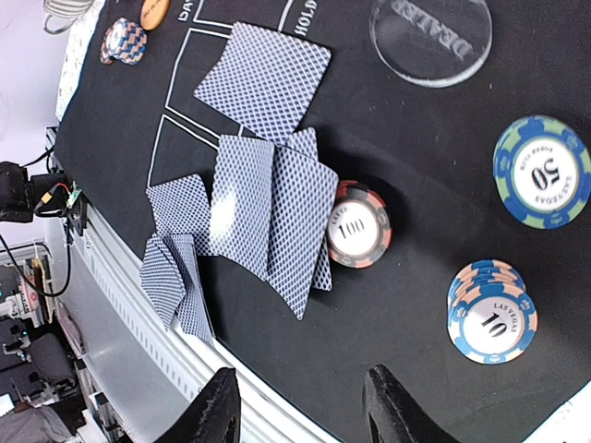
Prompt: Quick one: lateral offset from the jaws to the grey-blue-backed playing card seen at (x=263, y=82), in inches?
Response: left: 0.8

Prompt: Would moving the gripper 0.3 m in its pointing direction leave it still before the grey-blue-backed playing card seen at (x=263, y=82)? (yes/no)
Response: no

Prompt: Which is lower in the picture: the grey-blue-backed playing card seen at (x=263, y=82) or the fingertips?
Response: the fingertips

